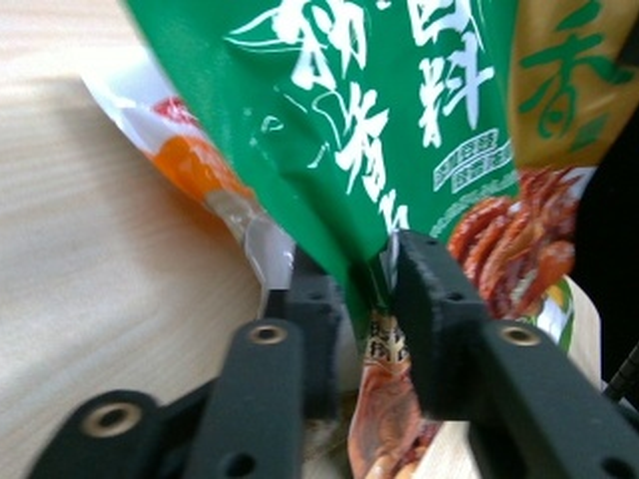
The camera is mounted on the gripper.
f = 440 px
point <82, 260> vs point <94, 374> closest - Point <94, 374>.
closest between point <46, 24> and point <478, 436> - Point <478, 436>.
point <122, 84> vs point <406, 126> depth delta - 10 cm.
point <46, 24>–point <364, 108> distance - 22 cm.
